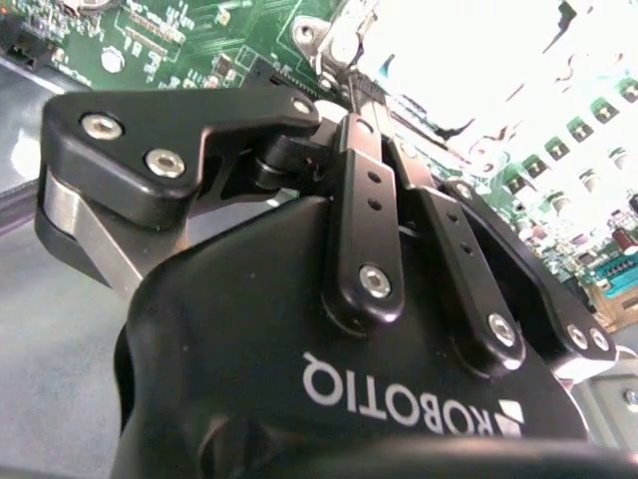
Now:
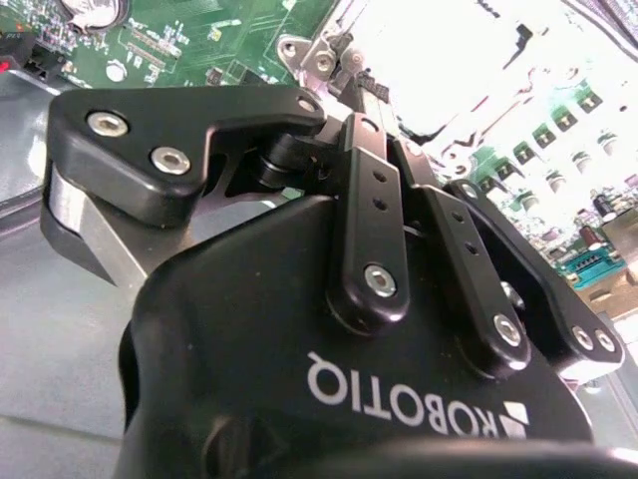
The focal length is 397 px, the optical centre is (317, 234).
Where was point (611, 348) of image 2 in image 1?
on the gripper
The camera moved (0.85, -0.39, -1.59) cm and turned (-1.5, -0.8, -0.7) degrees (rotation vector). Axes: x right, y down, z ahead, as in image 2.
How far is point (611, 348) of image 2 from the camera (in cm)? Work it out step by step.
In image 1: it moves with the camera, so can't triangulate
Depth by eye ~ 10.3 cm
